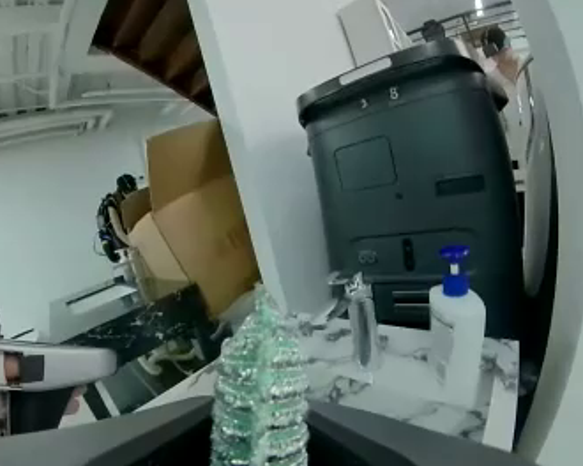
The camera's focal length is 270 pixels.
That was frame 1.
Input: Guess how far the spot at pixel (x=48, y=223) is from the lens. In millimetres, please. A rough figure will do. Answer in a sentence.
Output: Relative to the camera, the spot at pixel (x=48, y=223) sits at a depth of 2239 mm.
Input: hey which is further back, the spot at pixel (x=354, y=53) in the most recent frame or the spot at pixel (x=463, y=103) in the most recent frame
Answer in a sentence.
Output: From the camera's viewpoint, the farther of the spot at pixel (x=354, y=53) in the most recent frame and the spot at pixel (x=463, y=103) in the most recent frame is the spot at pixel (x=354, y=53) in the most recent frame.
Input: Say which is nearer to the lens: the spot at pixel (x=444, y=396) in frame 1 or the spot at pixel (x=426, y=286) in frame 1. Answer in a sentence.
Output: When the spot at pixel (x=444, y=396) in frame 1 and the spot at pixel (x=426, y=286) in frame 1 are compared by distance to the camera, the closer is the spot at pixel (x=444, y=396) in frame 1.
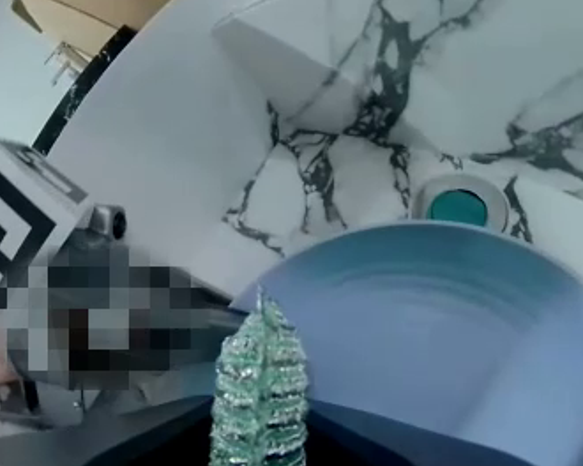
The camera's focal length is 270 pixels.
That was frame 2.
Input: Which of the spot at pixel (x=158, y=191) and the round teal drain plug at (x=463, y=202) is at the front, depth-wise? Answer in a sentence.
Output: Between the spot at pixel (x=158, y=191) and the round teal drain plug at (x=463, y=202), the one more in the foreground is the round teal drain plug at (x=463, y=202).
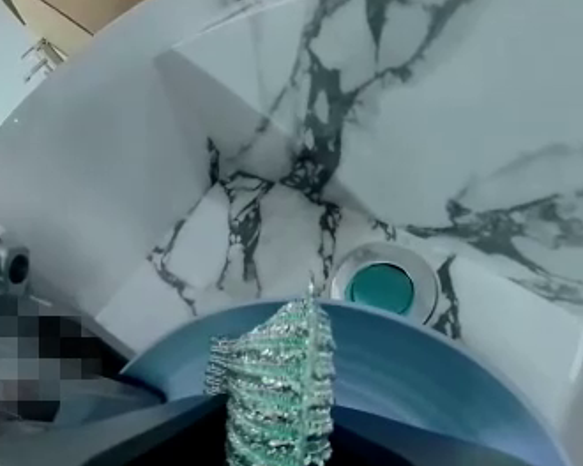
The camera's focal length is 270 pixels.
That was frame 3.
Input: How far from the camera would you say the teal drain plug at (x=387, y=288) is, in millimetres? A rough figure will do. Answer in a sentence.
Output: Seen from the camera, the teal drain plug at (x=387, y=288) lies at a depth of 146 mm.
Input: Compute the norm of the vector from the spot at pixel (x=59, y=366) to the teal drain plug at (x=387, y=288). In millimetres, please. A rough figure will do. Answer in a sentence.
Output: The distance from the spot at pixel (x=59, y=366) to the teal drain plug at (x=387, y=288) is 181 mm.
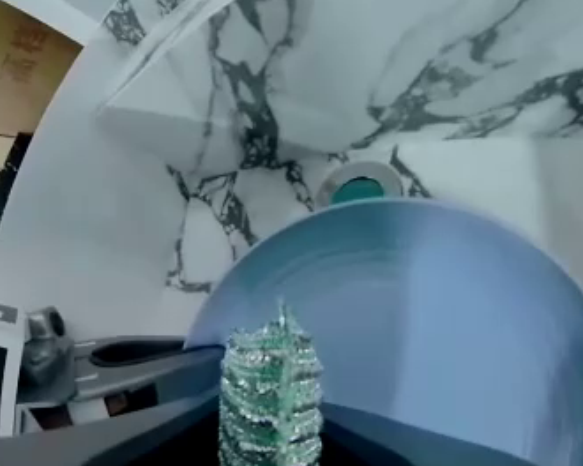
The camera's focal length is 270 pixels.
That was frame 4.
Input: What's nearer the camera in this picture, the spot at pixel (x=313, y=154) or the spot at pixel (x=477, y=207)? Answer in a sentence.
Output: Weighing the spot at pixel (x=313, y=154) against the spot at pixel (x=477, y=207) for camera distance, the nearer is the spot at pixel (x=477, y=207).
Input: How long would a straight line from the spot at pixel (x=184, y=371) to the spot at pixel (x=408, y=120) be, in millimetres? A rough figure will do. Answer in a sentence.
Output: From the spot at pixel (x=184, y=371) to the spot at pixel (x=408, y=120) it is 207 mm.
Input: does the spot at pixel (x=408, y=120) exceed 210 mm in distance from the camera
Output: No.
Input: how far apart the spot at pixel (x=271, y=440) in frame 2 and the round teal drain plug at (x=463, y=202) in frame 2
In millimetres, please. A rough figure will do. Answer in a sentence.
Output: distance from the spot at pixel (x=271, y=440) in frame 2 to the round teal drain plug at (x=463, y=202) in frame 2 is roughly 173 mm
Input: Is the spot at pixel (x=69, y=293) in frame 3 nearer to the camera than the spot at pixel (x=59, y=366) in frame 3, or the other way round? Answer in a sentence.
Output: Checking the spot at pixel (x=59, y=366) in frame 3 against the spot at pixel (x=69, y=293) in frame 3, the one with less depth is the spot at pixel (x=59, y=366) in frame 3.
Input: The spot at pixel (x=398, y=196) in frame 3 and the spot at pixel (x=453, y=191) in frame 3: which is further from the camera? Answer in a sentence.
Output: Of the two, the spot at pixel (x=398, y=196) in frame 3 and the spot at pixel (x=453, y=191) in frame 3, the farther is the spot at pixel (x=398, y=196) in frame 3.
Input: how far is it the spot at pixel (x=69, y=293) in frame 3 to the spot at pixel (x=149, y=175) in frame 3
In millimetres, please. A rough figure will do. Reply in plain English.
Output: Straight-line distance, the spot at pixel (x=69, y=293) in frame 3 to the spot at pixel (x=149, y=175) in frame 3: 130 mm.
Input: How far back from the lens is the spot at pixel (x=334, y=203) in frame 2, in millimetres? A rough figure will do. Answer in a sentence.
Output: The distance between the lens and the spot at pixel (x=334, y=203) in frame 2 is 212 mm.
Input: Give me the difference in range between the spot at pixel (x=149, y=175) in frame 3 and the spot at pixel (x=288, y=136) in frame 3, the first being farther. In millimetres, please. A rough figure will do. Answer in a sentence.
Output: The depth of the spot at pixel (x=149, y=175) in frame 3 minus the depth of the spot at pixel (x=288, y=136) in frame 3 comes out to 50 mm.
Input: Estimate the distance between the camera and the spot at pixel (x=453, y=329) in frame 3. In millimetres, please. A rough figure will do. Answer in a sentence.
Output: Relative to the camera, the spot at pixel (x=453, y=329) in frame 3 sits at a depth of 120 mm.
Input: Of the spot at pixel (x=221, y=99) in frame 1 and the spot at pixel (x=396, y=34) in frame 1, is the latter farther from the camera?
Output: Yes.
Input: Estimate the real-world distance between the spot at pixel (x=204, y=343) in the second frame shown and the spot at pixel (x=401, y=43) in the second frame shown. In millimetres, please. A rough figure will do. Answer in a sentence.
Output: The spot at pixel (x=204, y=343) in the second frame shown and the spot at pixel (x=401, y=43) in the second frame shown sit about 197 mm from each other.
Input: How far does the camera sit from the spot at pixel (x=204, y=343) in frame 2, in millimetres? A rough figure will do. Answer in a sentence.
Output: The estimated depth of the spot at pixel (x=204, y=343) in frame 2 from the camera is 134 mm.
